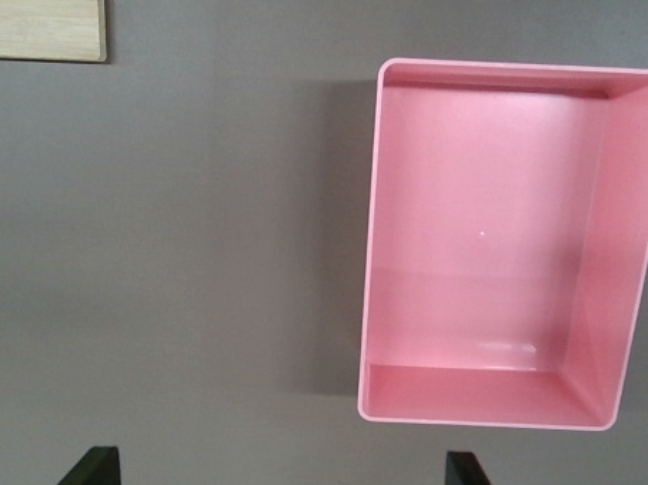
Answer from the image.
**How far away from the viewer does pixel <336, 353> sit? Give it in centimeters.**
60.4

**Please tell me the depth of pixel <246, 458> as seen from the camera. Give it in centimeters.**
63.7

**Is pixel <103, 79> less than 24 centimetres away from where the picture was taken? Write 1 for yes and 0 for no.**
0

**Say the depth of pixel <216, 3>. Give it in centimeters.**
52.8

